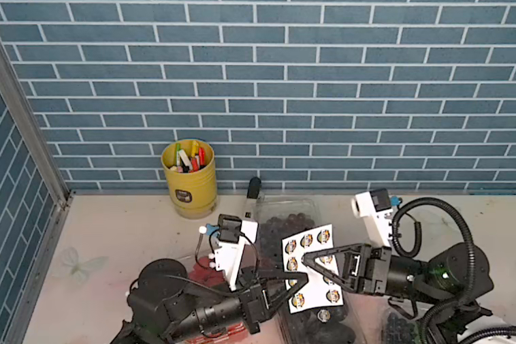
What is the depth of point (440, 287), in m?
0.630
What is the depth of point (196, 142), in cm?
111.6
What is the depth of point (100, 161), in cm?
119.8
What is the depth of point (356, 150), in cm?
117.7
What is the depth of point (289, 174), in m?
1.237
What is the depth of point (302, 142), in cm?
115.9
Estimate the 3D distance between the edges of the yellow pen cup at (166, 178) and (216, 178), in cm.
10.6
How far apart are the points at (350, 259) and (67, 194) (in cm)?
87.8
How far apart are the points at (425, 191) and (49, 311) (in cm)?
92.3
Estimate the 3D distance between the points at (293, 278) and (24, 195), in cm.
75.0
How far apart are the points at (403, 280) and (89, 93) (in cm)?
77.6
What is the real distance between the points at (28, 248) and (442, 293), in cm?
91.9
